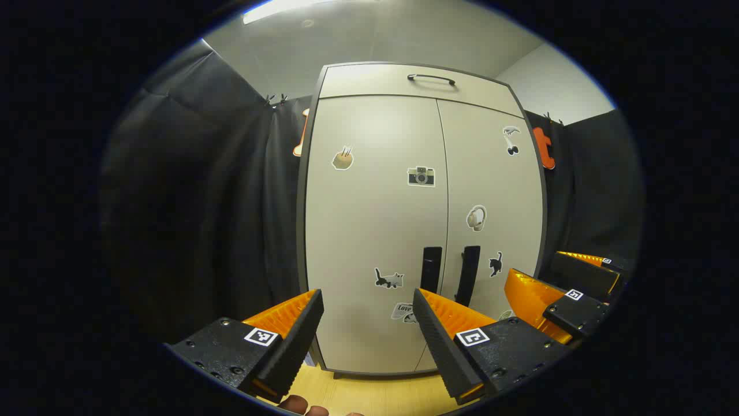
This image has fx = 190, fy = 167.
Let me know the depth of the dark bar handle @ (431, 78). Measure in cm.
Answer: Its depth is about 31.1 centimetres.
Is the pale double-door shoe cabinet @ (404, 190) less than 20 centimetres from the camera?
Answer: no
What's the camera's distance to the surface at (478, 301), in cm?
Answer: I'd estimate 28.5 centimetres.
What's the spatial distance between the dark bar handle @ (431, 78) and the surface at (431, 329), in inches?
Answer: I'd say 19.7 inches.
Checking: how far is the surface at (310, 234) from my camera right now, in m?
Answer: 0.300 metres.
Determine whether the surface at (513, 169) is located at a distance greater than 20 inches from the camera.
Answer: no
